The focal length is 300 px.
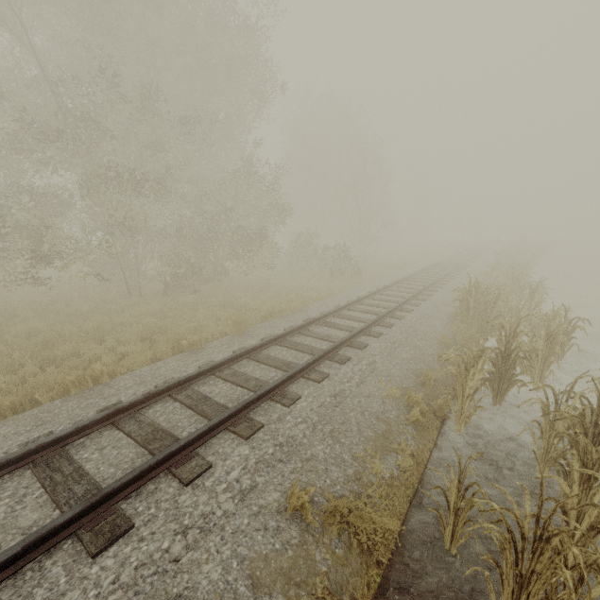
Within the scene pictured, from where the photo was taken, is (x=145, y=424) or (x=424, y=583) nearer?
(x=424, y=583)

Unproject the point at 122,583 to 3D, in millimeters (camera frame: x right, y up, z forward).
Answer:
(-1598, -2548, 2714)

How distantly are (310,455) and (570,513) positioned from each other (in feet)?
9.67

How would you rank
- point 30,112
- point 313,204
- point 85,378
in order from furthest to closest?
point 313,204 > point 30,112 > point 85,378

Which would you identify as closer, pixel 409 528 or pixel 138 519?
pixel 138 519

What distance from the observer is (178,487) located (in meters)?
3.63

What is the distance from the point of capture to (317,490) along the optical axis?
3.77 m

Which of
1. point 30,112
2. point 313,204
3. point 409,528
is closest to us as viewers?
point 409,528

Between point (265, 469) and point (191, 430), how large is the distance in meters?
1.36

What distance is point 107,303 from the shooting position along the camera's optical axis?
1251cm

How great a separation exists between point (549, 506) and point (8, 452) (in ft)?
24.9

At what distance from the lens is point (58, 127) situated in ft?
32.3

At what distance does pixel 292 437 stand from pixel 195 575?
2.03 m

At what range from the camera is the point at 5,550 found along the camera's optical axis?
2.71m

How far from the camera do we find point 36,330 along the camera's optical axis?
9944 mm

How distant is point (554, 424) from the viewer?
4524 millimetres

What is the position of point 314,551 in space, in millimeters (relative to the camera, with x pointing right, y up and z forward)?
(146, -2630, 3157)

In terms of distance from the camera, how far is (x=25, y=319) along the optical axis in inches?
458

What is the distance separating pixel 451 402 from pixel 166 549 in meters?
4.82

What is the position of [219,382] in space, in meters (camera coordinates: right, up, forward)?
(-1.61, -1.64, 6.03)

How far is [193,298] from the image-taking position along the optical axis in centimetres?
1411

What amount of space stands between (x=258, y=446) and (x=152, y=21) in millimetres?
18267

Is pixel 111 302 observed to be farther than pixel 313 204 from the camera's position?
No
